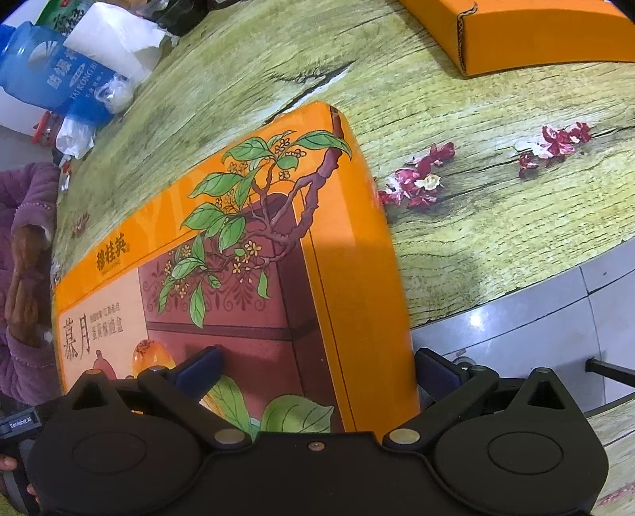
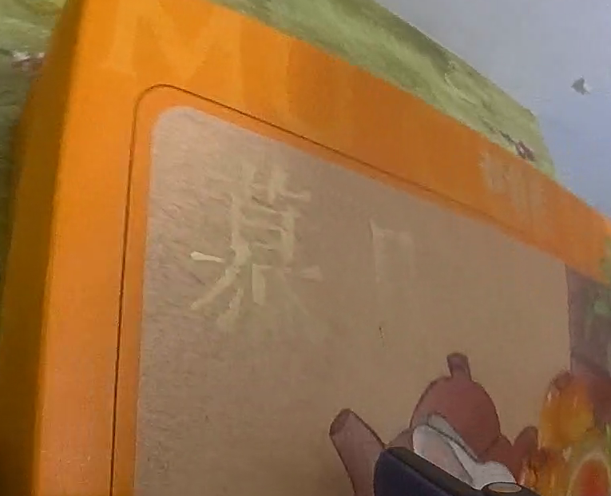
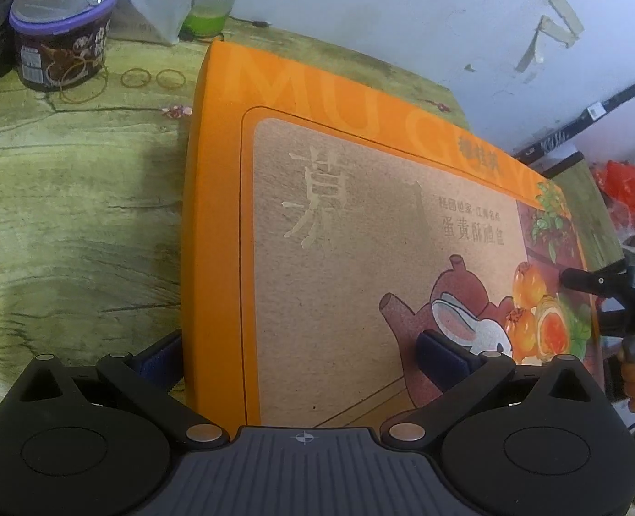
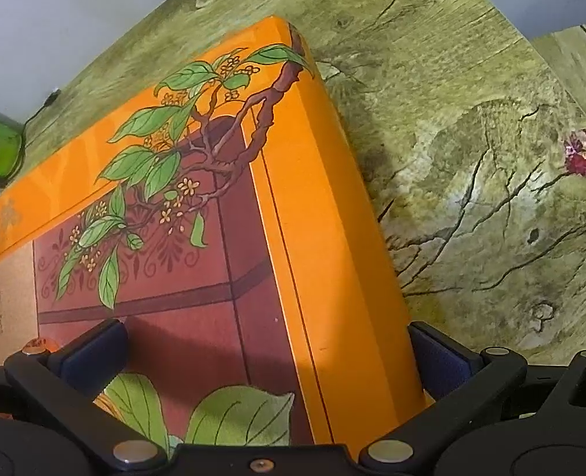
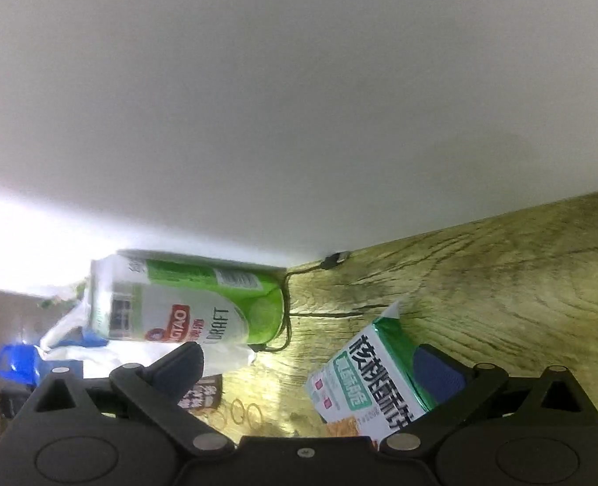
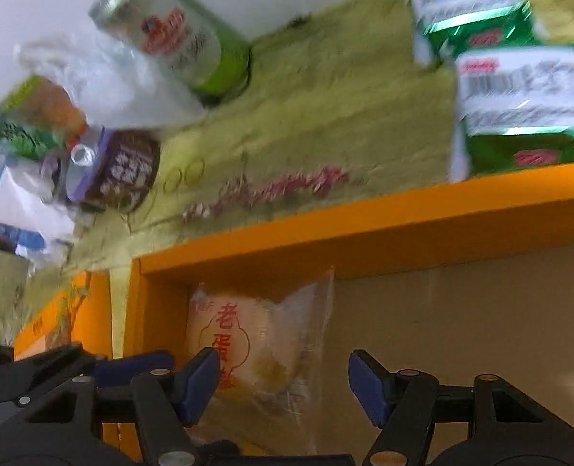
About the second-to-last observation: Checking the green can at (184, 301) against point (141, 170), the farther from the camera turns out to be the green can at (184, 301).
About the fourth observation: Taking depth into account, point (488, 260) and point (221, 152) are thirteen centimetres apart.
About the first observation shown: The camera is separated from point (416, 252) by fourteen centimetres.
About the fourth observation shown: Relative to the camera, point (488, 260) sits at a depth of nineteen centimetres.
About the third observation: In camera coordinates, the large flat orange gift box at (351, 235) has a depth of fifteen centimetres.
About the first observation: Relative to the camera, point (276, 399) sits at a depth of twelve centimetres.
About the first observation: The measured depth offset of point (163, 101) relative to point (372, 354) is sixteen centimetres.
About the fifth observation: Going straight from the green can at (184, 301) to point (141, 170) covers thirteen centimetres.
